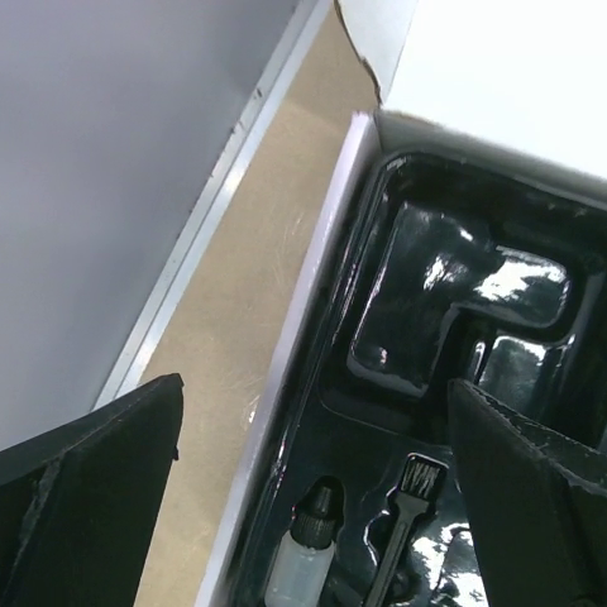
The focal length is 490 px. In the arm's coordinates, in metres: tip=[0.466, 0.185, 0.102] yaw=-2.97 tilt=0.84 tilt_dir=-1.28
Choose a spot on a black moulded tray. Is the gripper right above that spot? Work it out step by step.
Black moulded tray: at (592, 319)
Spot straight below the gripper: (329, 371)
Offset right in the picture ≈ 0.099 m
Offset up in the picture ≈ 0.020 m
Picture right, in the arm's axes = (cos(yaw), sin(yaw)) = (cos(-2.97), sin(-2.97)) = (-0.985, -0.171)
Picture up, in the arm's axes = (-sin(yaw), cos(yaw)) = (0.171, -0.985)
Move = offset right × picture right + offset up × picture up = 0.099 × (-0.985, -0.171) + 0.020 × (0.171, -0.985) = (-0.094, -0.037) m
Goal = tip + move = (0.466, 0.185) + (-0.094, -0.037) = (0.372, 0.148) m
Length of the move = √((-0.094)² + (-0.037)²) = 0.101 m
Lined up (within 0.02 m)? 0.101 ≥ 0.02, so no
